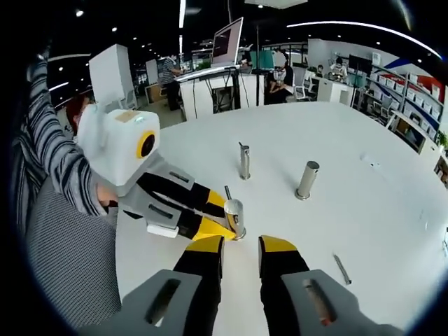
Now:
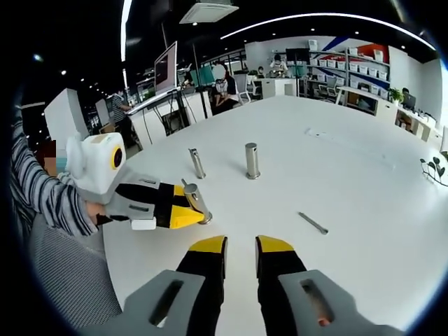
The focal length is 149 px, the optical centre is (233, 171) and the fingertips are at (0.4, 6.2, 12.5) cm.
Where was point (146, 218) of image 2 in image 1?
[167, 227]
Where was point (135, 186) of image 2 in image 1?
[163, 180]
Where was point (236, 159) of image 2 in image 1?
[290, 171]
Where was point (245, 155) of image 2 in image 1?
[303, 173]
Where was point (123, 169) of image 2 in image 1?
[152, 156]
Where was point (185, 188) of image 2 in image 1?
[227, 204]
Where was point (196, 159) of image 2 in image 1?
[245, 158]
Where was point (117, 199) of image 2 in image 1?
[137, 194]
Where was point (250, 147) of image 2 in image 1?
[311, 167]
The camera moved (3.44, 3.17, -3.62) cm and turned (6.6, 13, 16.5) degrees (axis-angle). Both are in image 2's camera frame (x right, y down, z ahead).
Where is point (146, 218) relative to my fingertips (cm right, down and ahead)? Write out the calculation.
Match in image 1: (167, 227)
Lens distortion: noticeable, but triangulation still works here
With the camera's turn undone = (167, 227) rotated by (-6.6, -13, -16.5) degrees = (142, 282)
Parallax in y = 282 - 218 = 64 px
Pixels from centre = 282 - 171 = 111 px
Depth = (focal length · move down - pixels from centre · move ahead) / parallax = (149 · 3.17 - 111 · (-3.62)) / 64 = (472.33 - (-401.82)) / 64 = 874.15 / 64 = 13.7 cm
Right of the camera ≈ -9.5 cm
Down from the camera ≈ 5.2 cm
From the fingertips = (right, down, depth) - fingertips = (-9.5, 5.2, 13.7) - (0.4, 6.2, 12.5) = (-9.9, -1.0, 1.2) cm
Would closing now pinch that exact spot? no
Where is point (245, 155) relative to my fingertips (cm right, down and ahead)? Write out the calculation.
Match in image 1: (303, 173)
Lens distortion: too large to triangulate
Depth ≈ 25.7 cm
Right of the camera = (x - centre x) · depth / focal length = (245 - 233) · 25.7 / 149 = 2.1 cm
Down from the camera = (y - centre y) · depth / focal length = (155 - 171) · 25.7 / 149 = -2.8 cm
From the fingertips = (right, down, depth) - fingertips = (2.1, -2.8, 25.7) - (0.4, 6.2, 12.5) = (1.7, -9.0, 13.2) cm
Would closing now pinch that exact spot? no
